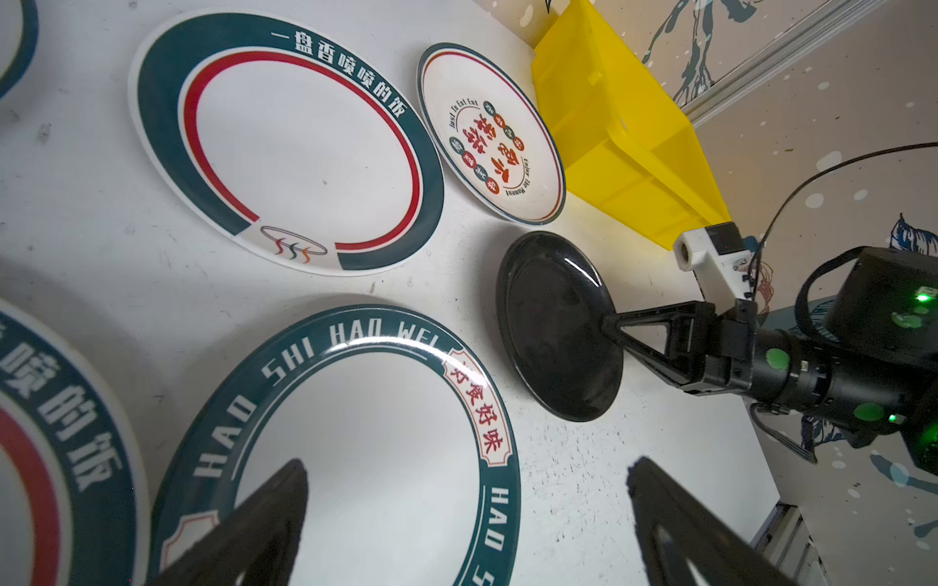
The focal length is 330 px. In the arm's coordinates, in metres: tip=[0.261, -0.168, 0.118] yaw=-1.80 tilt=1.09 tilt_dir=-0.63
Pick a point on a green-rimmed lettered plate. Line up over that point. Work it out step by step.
Green-rimmed lettered plate: at (355, 457)
Where the gripper would land: (337, 477)
Offset right in the image ≈ 0.008 m
Offset up in the image ≈ 0.009 m
Image right, in the arm's axes = (cos(yaw), sin(yaw)) = (cos(-1.80), sin(-1.80)) = (-0.227, -0.974)
Image up, in the arm's axes = (-sin(yaw), cos(yaw)) = (0.974, -0.227)
Move = offset right × image right + offset up × image up = 0.008 × (-0.227, -0.974) + 0.009 × (0.974, -0.227) = (0.007, -0.010) m
New position = tip + move = (0.261, -0.168) + (0.007, -0.010) = (0.268, -0.178) m
Distance to move = √(0.007² + (-0.010)²) = 0.012 m
Lined up before moving (within 0.02 m)? 0.012 < 0.02, so yes
